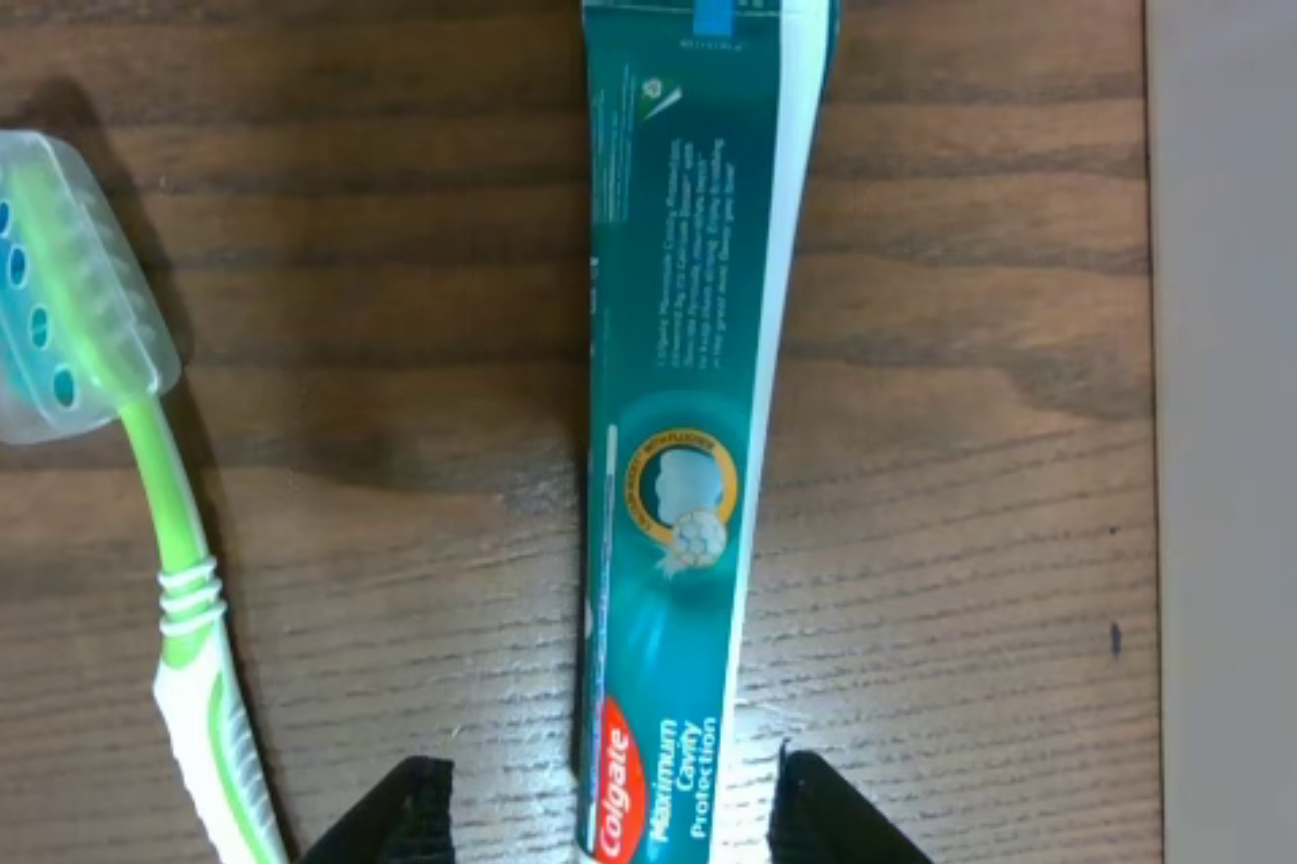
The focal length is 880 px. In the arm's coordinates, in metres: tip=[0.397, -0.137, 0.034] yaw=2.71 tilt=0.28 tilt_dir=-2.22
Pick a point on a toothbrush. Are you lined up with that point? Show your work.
Toothbrush: pixel (28, 283)
Where the gripper would land: (575, 696)
Offset right in the image ~ -0.068 m
Offset up in the image ~ 0.055 m
Image right, in the arm's axes = (cos(yaw), sin(yaw)) = (cos(2.71), sin(2.71)) = (-0.908, 0.418)
Image up, in the arm's axes = (-sin(yaw), cos(yaw)) = (-0.418, -0.908)
Move = offset right * image right + offset up * image up = -0.068 * (-0.908, 0.418) + 0.055 * (-0.418, -0.908) = (0.039, -0.078) m
New position = tip + move = (0.397, -0.137) + (0.039, -0.078) = (0.436, -0.215) m
Distance to move = sqrt(0.039**2 + (-0.078)**2) = 0.087 m
Lined up (within 0.02 m)? 0.087 >= 0.02, so no
